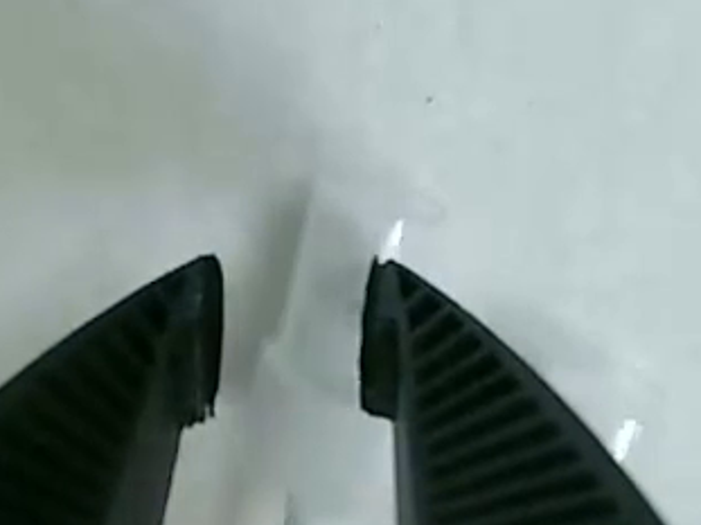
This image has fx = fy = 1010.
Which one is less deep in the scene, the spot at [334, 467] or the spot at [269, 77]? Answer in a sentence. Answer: Pretty sure it's the spot at [269, 77].
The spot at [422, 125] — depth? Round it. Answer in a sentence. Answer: The camera is 14 centimetres from the spot at [422, 125].
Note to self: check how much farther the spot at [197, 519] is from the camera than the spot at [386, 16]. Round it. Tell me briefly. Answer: Roughly 3 centimetres farther from the camera.
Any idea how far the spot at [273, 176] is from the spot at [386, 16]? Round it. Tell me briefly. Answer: About 3 centimetres apart.
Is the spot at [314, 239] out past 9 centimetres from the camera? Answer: yes
